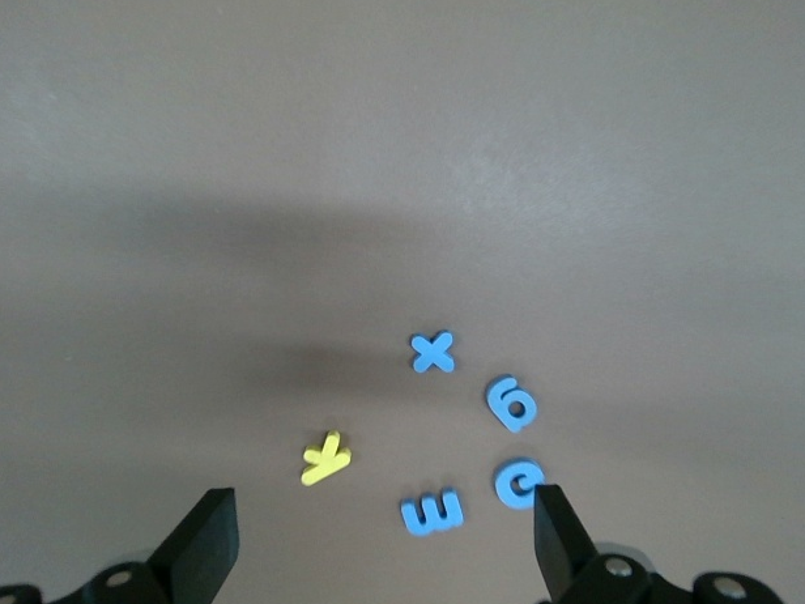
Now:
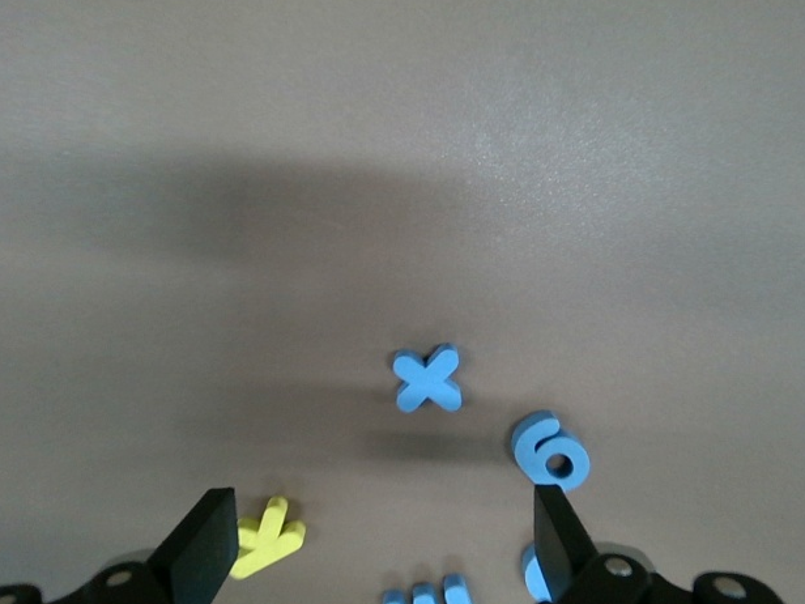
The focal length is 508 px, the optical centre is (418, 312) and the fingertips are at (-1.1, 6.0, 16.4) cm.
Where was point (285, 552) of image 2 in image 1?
[339, 466]
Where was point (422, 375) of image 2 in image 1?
[429, 349]
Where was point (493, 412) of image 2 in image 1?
[474, 374]
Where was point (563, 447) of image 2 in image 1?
[519, 397]
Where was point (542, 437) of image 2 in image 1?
[505, 390]
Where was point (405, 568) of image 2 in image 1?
[416, 482]
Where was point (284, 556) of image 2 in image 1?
[338, 469]
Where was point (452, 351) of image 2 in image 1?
[448, 334]
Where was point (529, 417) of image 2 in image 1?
[497, 378]
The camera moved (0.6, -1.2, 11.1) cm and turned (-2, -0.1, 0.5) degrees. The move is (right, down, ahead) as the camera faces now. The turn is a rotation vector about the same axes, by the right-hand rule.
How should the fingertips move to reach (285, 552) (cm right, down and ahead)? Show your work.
Match in image 1: (339, 466)
Lens distortion: small
Corrected for the turn = (339, 466) rotated by (2, 0.1, -0.5) degrees = (342, 447)
Shift in y = 447 - 552 = -105 px
Pixels from centre = 447 - 312 = 135 px
Depth = (focal length * move down - pixels from centre * move ahead) / shift = (508 * (-1.2) - 135 * 11.1) / (-105) = (-609.6 - 1498.5) / (-105) = -2108.1 / (-105) = 20.1 cm
Right of the camera = (x - centre x) * depth / focal length = (285 - 418) * 20.1 / 508 = -5.3 cm
Down from the camera = (y - centre y) * depth / focal length = (552 - 312) * 20.1 / 508 = 9.5 cm
From the fingertips = (right, down, depth) - fingertips = (-5.3, 9.5, 20.1) - (-1.1, 6.0, 16.4) = (-4.2, 3.5, 3.7) cm
Between the fingers? no
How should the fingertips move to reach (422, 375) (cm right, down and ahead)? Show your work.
Match in image 1: (429, 349)
Lens distortion: small
Corrected for the turn = (429, 349) rotated by (2, 0.1, -0.5) degrees = (430, 331)
Shift in y = 331 - 375 = -44 px
Pixels from centre = 331 - 312 = 19 px
Depth = (focal length * move down - pixels from centre * move ahead) / shift = (508 * (-1.2) - 19 * 11.1) / (-44) = (-609.6 - 210.9) / (-44) = -820.5 / (-44) = 18.6 cm
Right of the camera = (x - centre x) * depth / focal length = (422 - 418) * 18.6 / 508 = 0.1 cm
Down from the camera = (y - centre y) * depth / focal length = (375 - 312) * 18.6 / 508 = 2.3 cm
From the fingertips = (right, down, depth) - fingertips = (0.1, 2.3, 18.6) - (-1.1, 6.0, 16.4) = (1.2, -3.7, 2.2) cm
Between the fingers? no
